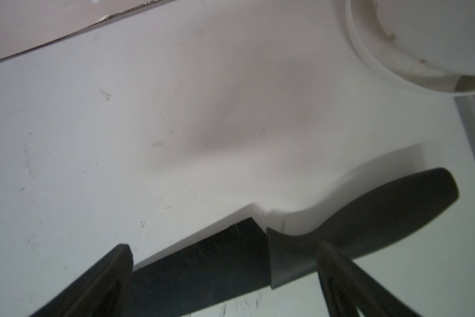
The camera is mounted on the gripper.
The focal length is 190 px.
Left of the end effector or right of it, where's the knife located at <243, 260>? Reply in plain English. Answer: Aligning the TCP with the knife located at <243, 260> requires a shift to the right.
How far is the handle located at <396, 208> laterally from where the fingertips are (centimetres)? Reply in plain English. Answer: Measured sideways from the fingers, the position of the handle located at <396, 208> is 10.7 cm to the right.
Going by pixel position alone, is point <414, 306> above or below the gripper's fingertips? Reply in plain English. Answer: In the camera image, point <414, 306> is below the gripper's fingertips.
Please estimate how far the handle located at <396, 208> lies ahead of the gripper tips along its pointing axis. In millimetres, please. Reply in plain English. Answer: The axial distance from the jaws to the handle located at <396, 208> is 27 mm.
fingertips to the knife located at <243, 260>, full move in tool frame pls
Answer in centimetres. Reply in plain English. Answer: Measured from the fingertips in the gripper's frame, the knife located at <243, 260> lies 1.5 cm to the right, 4.5 cm down and 2.9 cm forward.
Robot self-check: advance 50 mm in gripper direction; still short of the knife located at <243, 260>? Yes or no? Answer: no
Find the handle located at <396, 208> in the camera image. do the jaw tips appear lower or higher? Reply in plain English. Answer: In the camera image, the jaw tips appear lower than the handle located at <396, 208>.
